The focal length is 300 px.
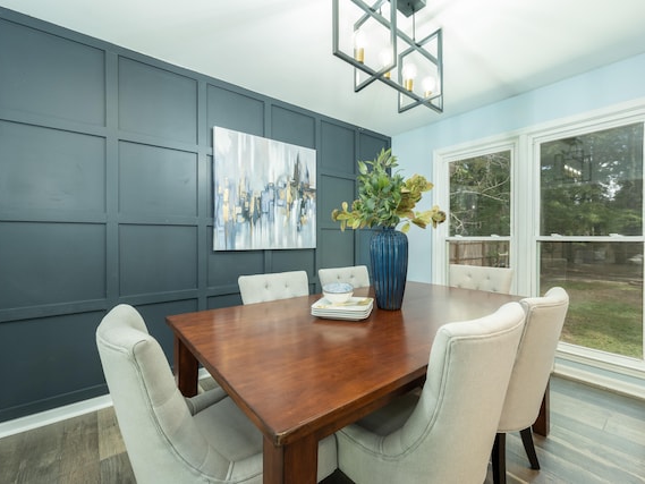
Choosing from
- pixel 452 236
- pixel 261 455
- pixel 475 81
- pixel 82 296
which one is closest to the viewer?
pixel 261 455

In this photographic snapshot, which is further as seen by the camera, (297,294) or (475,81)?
(475,81)

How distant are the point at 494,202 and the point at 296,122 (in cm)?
224

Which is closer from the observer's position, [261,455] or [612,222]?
[261,455]

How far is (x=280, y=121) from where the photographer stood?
9.89 feet

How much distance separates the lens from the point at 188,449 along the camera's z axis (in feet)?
2.44

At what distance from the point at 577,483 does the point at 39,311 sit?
316cm

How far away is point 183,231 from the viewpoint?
8.22 ft

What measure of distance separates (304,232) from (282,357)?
2210 mm

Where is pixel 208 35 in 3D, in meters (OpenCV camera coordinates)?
(-0.78, -1.42, 2.09)

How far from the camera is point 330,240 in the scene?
3445mm

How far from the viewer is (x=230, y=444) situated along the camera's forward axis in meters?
0.99

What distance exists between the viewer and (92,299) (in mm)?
2136

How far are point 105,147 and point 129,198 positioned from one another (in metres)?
0.37

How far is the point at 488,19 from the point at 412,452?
235cm

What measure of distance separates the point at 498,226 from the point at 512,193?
1.18ft

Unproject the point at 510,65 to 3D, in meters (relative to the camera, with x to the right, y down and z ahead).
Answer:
(1.50, -1.41, 2.28)

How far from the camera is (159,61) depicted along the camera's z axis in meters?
2.37

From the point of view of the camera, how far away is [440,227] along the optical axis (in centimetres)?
349

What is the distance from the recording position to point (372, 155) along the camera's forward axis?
3.85 meters

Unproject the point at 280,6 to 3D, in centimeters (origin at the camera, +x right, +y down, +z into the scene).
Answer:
(-24, -141, 178)

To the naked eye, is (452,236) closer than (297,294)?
No

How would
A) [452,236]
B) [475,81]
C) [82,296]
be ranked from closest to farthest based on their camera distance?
[82,296] → [475,81] → [452,236]
